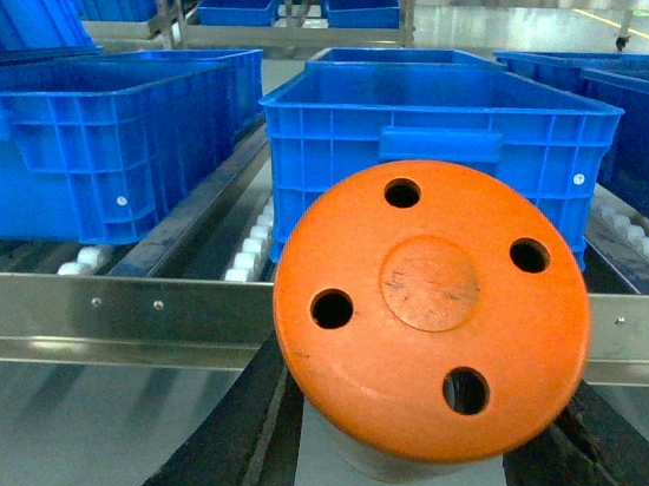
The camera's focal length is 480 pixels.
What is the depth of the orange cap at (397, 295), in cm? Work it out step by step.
True size ~ 4.5 cm
Endpoints: (288, 240), (577, 385)
Apparent size = sqrt((577 - 288)**2 + (385 - 240)**2) = 323 px
Depth = focal length * true size / apparent size = 480 * 4.5 / 323 = 6.7 cm
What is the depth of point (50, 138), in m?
0.453
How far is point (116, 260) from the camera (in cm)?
51.5
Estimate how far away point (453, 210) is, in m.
0.069
